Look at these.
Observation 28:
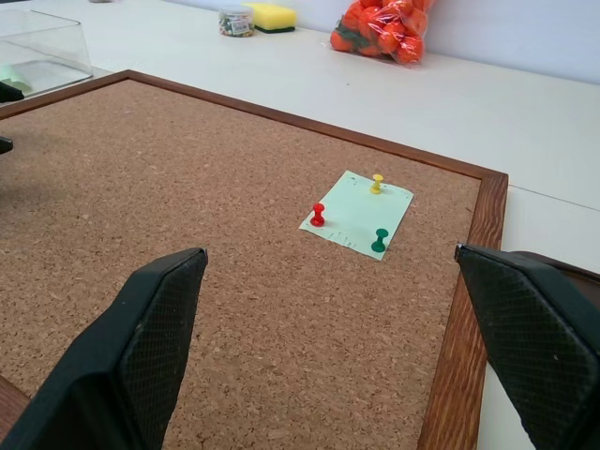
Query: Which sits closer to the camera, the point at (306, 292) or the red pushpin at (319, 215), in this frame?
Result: the point at (306, 292)
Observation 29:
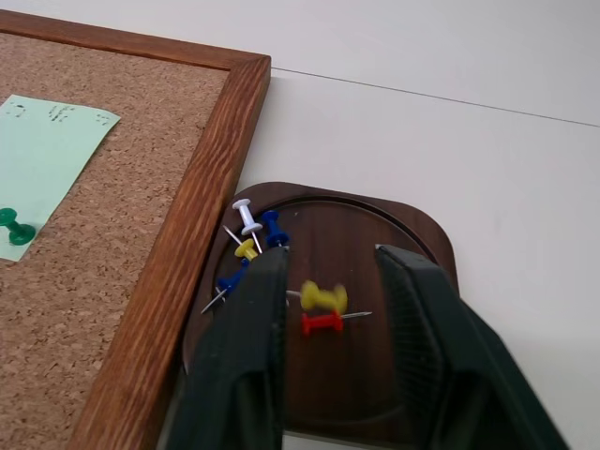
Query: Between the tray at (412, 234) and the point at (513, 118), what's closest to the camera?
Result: the tray at (412, 234)
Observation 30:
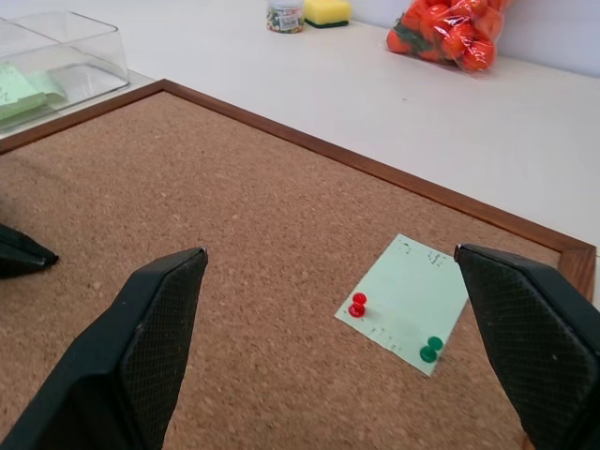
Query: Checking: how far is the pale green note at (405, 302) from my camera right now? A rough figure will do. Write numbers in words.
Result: nineteen centimetres
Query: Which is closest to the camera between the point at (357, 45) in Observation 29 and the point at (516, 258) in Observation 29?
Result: the point at (516, 258) in Observation 29
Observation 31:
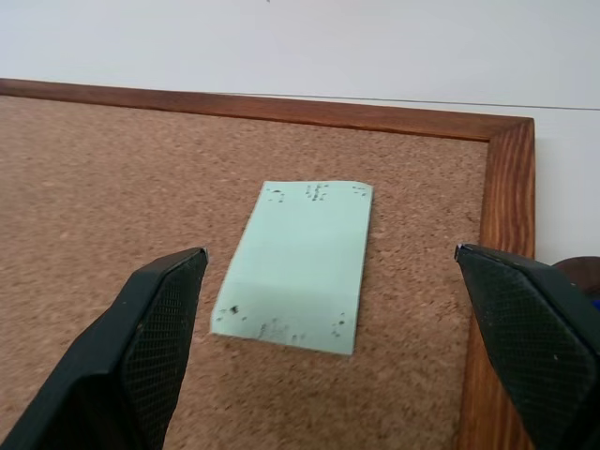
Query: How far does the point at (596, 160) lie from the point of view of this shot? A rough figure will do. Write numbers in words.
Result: sixteen centimetres
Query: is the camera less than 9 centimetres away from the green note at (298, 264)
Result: no
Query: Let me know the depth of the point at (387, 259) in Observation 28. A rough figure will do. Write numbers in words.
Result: nineteen centimetres
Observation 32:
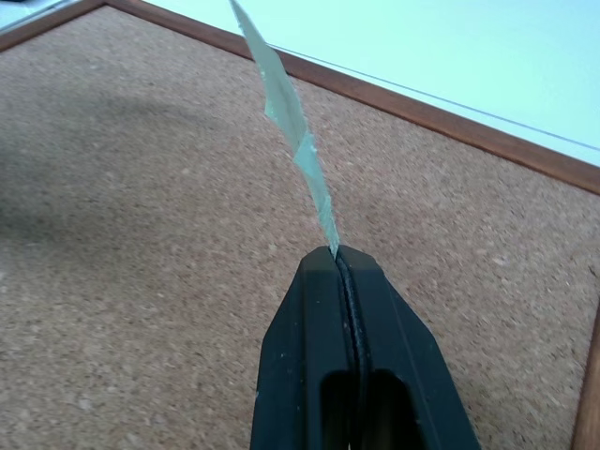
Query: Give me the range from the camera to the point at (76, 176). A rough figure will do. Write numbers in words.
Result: seventeen centimetres
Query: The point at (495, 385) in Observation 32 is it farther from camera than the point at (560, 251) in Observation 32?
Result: no
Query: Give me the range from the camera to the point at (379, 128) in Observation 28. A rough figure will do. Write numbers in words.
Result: thirty-five centimetres
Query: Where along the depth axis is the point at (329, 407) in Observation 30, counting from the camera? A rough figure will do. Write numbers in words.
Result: fifteen centimetres
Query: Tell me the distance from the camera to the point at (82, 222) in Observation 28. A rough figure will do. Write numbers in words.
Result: twenty centimetres
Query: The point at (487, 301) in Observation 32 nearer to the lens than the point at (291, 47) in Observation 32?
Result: yes
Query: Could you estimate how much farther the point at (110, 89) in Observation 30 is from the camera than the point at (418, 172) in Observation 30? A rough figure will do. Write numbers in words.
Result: eight centimetres
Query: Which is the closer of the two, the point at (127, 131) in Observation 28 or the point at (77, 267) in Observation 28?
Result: the point at (77, 267) in Observation 28
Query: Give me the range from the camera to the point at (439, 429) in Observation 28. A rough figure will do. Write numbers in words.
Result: thirteen centimetres
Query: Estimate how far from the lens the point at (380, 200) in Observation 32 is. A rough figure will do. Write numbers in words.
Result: sixteen centimetres
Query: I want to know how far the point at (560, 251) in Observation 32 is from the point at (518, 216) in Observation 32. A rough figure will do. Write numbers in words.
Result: two centimetres
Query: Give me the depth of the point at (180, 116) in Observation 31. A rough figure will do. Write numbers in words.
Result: twenty-one centimetres
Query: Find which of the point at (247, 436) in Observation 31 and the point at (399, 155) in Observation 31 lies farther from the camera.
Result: the point at (399, 155) in Observation 31
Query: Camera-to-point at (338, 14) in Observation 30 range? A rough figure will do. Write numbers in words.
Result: fifty-nine centimetres
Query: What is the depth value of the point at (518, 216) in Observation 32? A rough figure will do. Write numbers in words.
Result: sixteen centimetres
